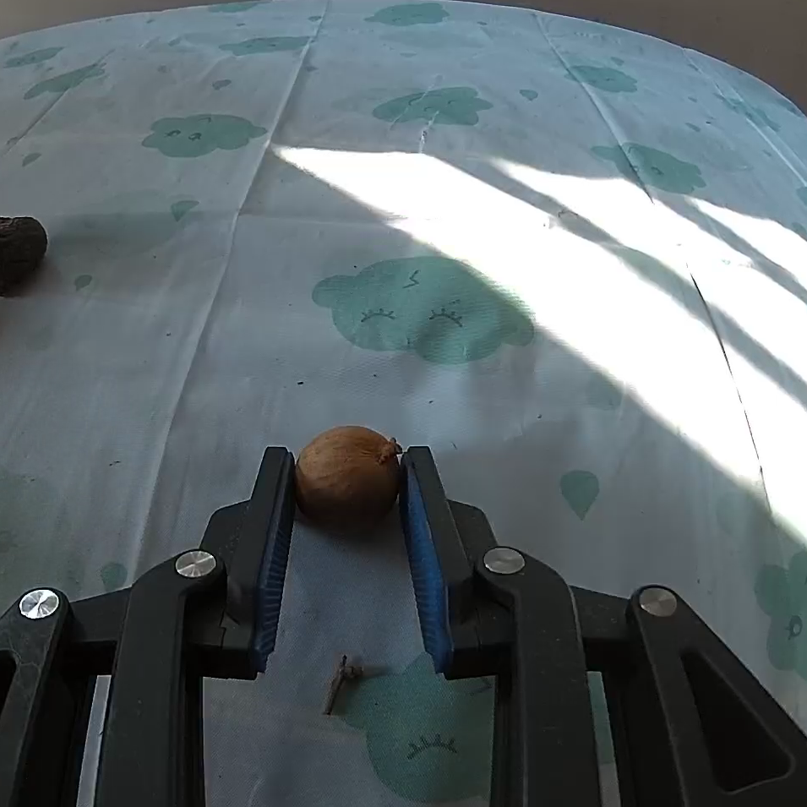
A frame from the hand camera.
What width must the gripper clear to close on the small brown fruit at (349, 477)?
[1] 1.3cm
[2] 2.3cm
[3] 4.3cm
[4] 7.8cm
=> 2
For the log: distance between the little twig at (343, 673) and the small brown fruit at (349, 477)?
[1] 3.2cm
[2] 4.6cm
[3] 2.3cm
[4] 6.5cm
=> 2
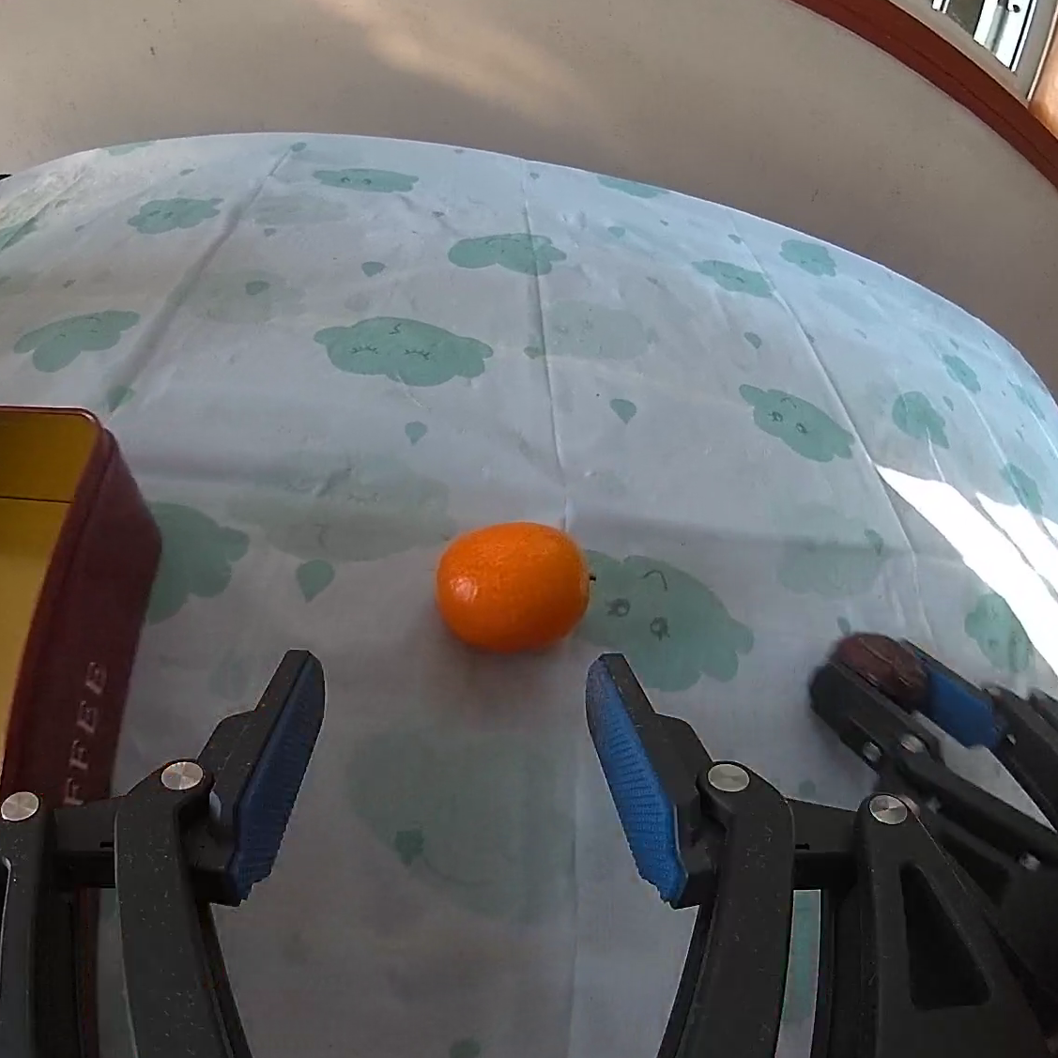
What width must the gripper clear to close on the orange at (512, 587)?
[1] 4.1cm
[2] 8.9cm
=> 1
